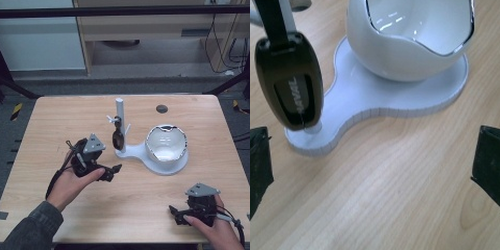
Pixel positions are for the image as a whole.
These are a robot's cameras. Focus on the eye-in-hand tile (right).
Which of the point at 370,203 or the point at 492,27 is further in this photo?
the point at 492,27

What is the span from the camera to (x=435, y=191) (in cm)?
22.2

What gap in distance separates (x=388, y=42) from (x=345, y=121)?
89 millimetres

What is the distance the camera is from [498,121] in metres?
0.271

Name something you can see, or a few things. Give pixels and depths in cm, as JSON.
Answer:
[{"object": "key fob", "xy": [289, 86], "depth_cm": 14.7}, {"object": "bowl", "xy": [411, 31], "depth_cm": 29.9}]

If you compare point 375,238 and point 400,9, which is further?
point 400,9

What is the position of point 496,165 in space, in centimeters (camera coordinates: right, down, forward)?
(4.3, 1.5, 8.9)

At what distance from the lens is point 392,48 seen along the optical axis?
0.211 meters

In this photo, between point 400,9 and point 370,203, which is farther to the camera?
point 400,9

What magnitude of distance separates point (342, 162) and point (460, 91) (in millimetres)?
167

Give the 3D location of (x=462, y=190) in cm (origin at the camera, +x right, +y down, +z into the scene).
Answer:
(7.8, 6.0, 22.4)

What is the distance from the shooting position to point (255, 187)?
77 mm

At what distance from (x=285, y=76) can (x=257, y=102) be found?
15.2 centimetres

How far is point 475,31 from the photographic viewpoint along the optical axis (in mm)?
361

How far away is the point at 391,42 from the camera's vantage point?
0.678 ft

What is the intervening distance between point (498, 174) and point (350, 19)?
0.651 ft

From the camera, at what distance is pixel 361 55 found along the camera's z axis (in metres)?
0.238

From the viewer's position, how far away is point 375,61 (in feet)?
0.757
